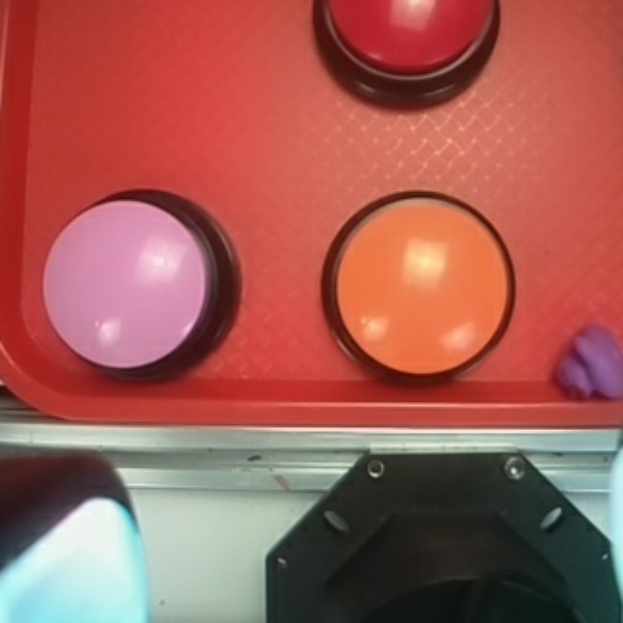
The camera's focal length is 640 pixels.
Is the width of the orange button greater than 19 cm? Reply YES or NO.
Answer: NO.
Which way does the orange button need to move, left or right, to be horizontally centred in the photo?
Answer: left
